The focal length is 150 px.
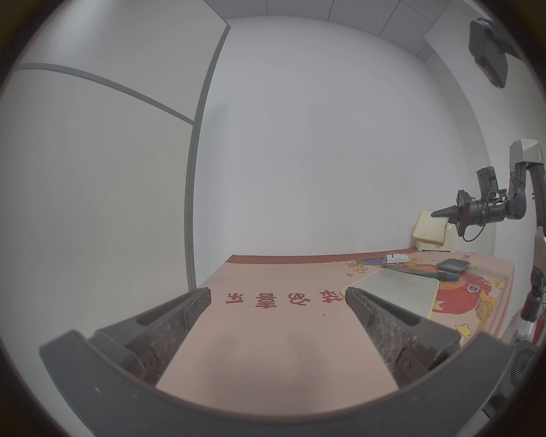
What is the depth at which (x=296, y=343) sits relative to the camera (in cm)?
16.9

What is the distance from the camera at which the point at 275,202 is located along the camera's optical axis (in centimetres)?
66.6

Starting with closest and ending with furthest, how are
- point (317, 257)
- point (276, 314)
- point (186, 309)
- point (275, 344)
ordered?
point (186, 309)
point (275, 344)
point (276, 314)
point (317, 257)

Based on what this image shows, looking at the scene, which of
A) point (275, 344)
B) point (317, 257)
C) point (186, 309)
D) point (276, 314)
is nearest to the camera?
point (186, 309)

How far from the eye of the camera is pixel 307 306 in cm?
26.3

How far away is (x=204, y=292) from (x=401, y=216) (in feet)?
3.161

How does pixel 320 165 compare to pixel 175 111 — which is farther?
pixel 320 165

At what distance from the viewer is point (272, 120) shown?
0.667 m

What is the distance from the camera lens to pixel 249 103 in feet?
2.187

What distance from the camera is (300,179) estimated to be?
2.193ft

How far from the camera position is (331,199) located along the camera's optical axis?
0.671m

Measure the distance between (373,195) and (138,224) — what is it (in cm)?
89.9

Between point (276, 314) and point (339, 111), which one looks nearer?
point (276, 314)

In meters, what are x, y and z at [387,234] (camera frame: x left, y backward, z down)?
(-0.608, -0.675, 0.087)

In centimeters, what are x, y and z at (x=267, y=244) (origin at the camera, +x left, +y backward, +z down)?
(3.2, -66.5, 11.8)

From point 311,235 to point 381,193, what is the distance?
448 mm

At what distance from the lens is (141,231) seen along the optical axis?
0.692 feet

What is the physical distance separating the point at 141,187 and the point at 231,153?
0.524 m

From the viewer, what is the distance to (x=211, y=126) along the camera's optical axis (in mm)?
663

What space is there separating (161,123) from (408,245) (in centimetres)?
116.9

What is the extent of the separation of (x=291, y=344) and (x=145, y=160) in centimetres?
39.1

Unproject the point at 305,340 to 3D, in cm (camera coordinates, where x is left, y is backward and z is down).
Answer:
(-4.5, -17.3, 17.6)

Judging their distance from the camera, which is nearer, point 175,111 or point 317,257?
point 175,111
